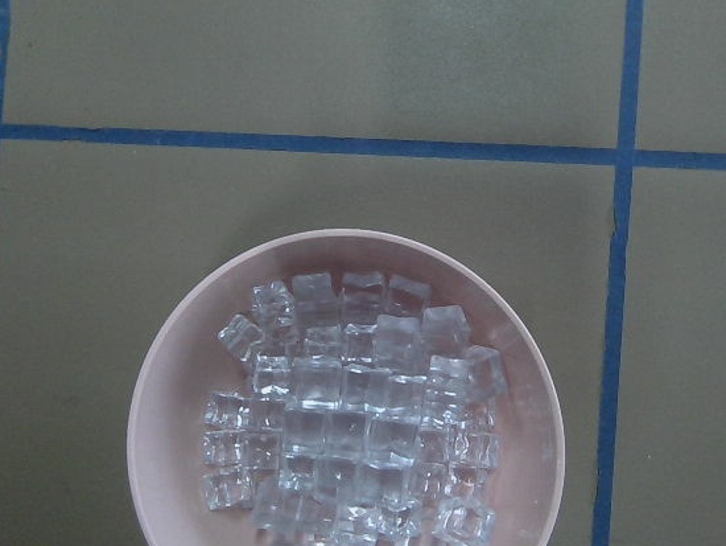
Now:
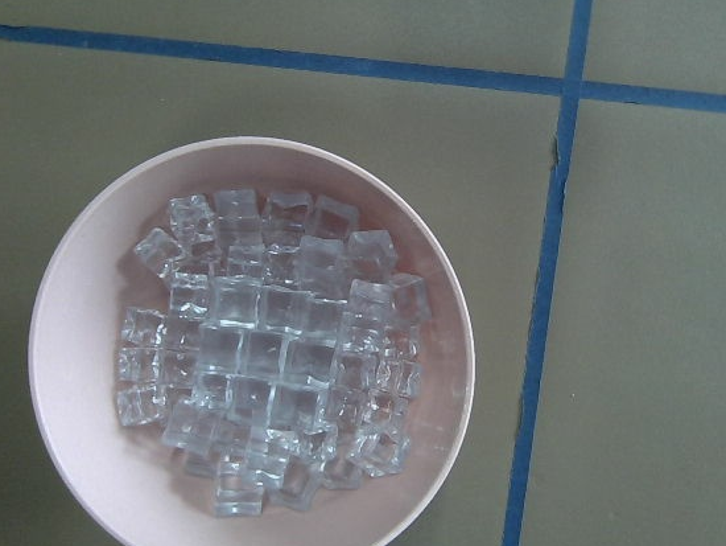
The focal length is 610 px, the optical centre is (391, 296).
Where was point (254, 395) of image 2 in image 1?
[338, 475]
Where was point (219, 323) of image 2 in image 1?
[302, 404]
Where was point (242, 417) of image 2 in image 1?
[326, 496]
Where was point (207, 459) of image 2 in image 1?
[292, 539]
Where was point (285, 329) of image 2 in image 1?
[366, 407]
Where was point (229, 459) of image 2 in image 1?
[313, 539]
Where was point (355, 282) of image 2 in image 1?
[434, 358]
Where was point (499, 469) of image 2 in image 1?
[579, 536]
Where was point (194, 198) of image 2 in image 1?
[274, 285]
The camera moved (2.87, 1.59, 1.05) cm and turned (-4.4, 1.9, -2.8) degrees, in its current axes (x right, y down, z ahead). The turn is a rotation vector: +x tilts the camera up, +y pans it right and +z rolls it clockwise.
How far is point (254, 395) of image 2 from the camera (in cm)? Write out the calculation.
Match in image 1: (338, 475)
Lens distortion: small
Without the rotation = (338, 475) rotated by (4.4, -1.9, 2.8) degrees = (311, 422)
Parallax in x = 311 - 254 = 57 px
Pixels from centre = 311 - 391 = -80 px
Depth = (focal length * move right - pixels from centre * move ahead) / parallax = (610 * 2.87 - (-80) * 1.05) / 57 = (1750.7 - (-84)) / 57 = 1834.7 / 57 = 32.2 cm
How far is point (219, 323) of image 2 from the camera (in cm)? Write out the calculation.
Match in image 1: (302, 404)
Lens distortion: small
Without the rotation = (302, 404) rotated by (4.4, -1.9, 2.8) degrees = (278, 352)
Parallax in x = 278 - 219 = 59 px
Pixels from centre = 278 - 391 = -113 px
Depth = (focal length * move right - pixels from centre * move ahead) / parallax = (610 * 2.87 - (-113) * 1.05) / 59 = (1750.7 - (-118.65)) / 59 = 1869.35 / 59 = 31.7 cm
